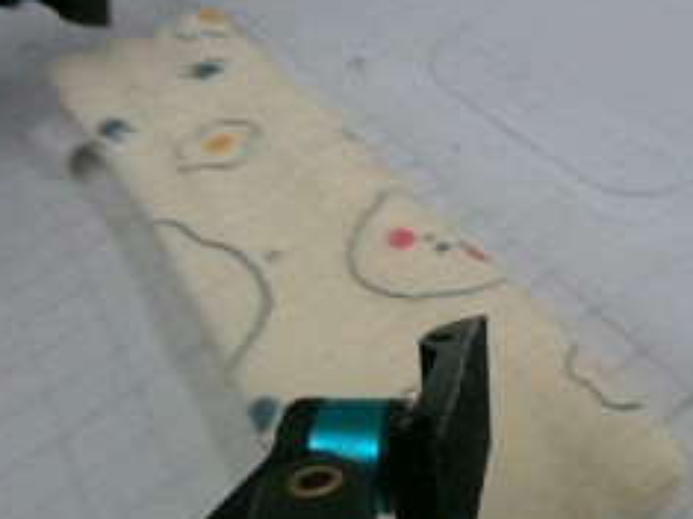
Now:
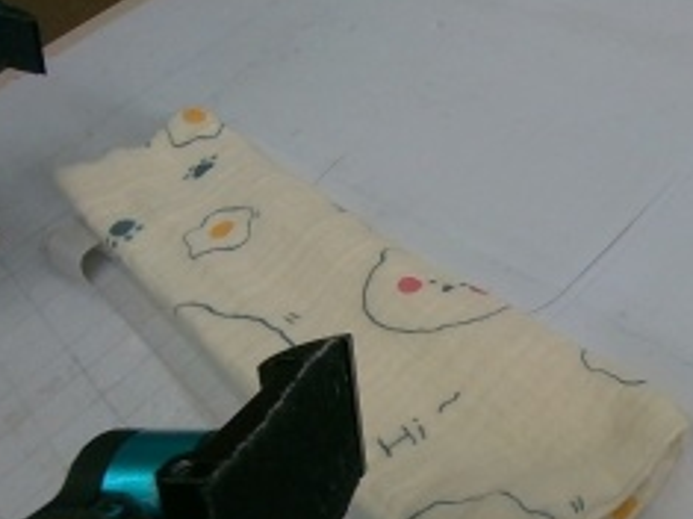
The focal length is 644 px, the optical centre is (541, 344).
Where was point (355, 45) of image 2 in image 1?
out of view
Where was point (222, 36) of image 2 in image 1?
out of view
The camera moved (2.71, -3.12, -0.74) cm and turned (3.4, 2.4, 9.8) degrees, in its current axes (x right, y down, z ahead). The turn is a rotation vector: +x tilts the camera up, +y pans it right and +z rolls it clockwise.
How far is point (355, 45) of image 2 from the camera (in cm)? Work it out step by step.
Same point in image 1: out of view, so can't triangulate
Depth ≈ 35.8 cm
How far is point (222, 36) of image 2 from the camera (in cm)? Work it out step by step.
Same point in image 1: out of view, so can't triangulate
Depth ≈ 40.8 cm
